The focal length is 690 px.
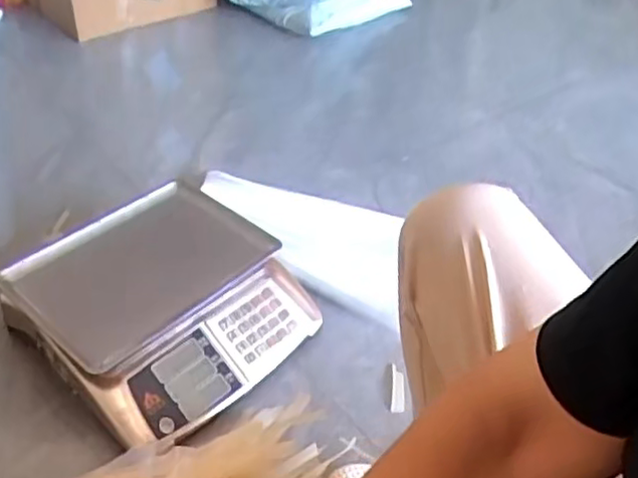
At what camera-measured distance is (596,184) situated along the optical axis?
1.36 m

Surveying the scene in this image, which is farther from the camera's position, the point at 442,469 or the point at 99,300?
the point at 99,300

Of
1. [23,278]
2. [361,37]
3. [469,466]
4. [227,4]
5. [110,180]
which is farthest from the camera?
[227,4]

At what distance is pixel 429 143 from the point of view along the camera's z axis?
142.2 cm

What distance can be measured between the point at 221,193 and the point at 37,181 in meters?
0.52

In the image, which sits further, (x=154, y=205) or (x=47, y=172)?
(x=47, y=172)

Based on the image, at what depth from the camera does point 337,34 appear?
1.82 meters

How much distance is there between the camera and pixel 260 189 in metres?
1.28

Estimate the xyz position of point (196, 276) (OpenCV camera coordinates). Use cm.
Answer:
(-19.5, 6.0, 108.3)

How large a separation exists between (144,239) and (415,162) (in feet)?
2.00

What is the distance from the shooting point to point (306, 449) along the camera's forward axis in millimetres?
805

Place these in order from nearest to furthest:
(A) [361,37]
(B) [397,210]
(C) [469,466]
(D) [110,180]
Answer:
(C) [469,466] < (B) [397,210] < (D) [110,180] < (A) [361,37]

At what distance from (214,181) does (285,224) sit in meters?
0.16

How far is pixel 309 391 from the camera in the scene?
951 mm

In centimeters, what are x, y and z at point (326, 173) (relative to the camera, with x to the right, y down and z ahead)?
(1.5, -14.0, 146.3)

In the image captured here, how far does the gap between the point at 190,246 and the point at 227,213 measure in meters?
0.08

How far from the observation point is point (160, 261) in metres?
1.04

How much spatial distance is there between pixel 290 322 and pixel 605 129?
0.91 meters

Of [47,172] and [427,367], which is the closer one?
[427,367]

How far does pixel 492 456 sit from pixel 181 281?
2.565 ft

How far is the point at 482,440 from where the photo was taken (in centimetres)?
34.7

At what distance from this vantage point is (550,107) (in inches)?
60.45

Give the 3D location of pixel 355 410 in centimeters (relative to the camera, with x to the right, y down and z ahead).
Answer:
(4.8, 23.1, 92.5)
